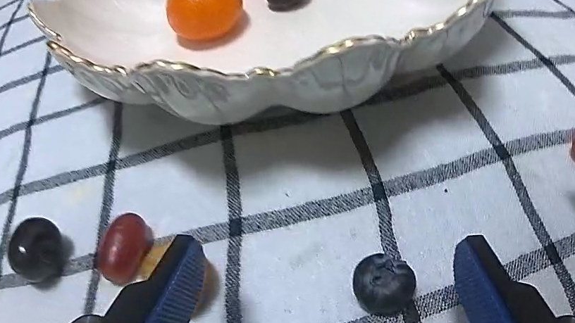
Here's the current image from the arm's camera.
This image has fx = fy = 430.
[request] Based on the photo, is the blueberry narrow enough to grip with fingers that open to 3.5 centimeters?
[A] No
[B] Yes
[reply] [B] Yes
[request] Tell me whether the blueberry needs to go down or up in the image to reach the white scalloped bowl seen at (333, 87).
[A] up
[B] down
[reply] [A] up
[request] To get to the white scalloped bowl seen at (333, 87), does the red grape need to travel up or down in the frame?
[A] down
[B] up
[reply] [B] up
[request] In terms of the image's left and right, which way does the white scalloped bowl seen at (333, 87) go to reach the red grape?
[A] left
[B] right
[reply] [A] left
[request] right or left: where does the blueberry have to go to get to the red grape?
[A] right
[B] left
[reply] [B] left
